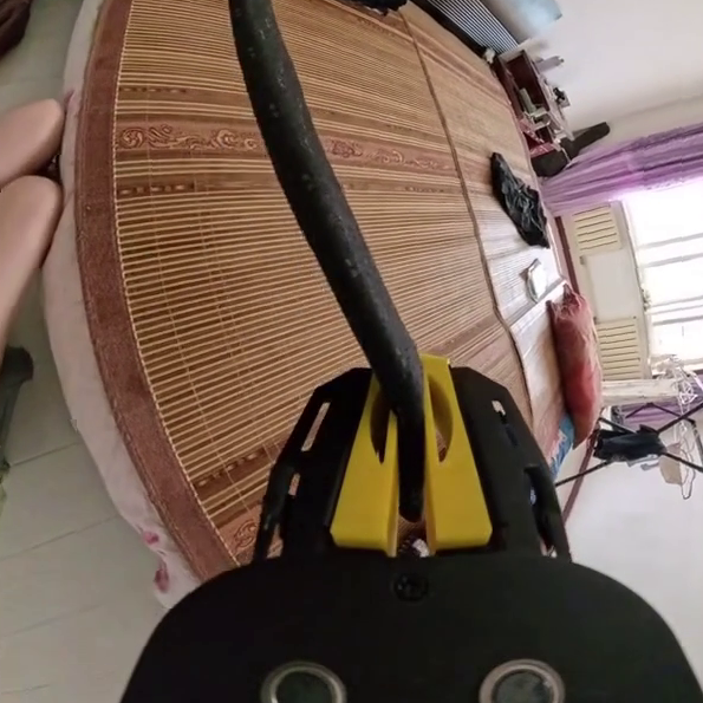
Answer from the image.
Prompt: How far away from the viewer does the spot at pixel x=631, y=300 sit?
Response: 3.37 m

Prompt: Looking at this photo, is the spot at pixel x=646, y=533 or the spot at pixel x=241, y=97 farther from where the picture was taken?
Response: The spot at pixel x=646, y=533

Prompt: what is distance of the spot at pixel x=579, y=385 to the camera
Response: 1.39 m

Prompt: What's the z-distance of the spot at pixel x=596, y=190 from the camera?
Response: 3.13 m

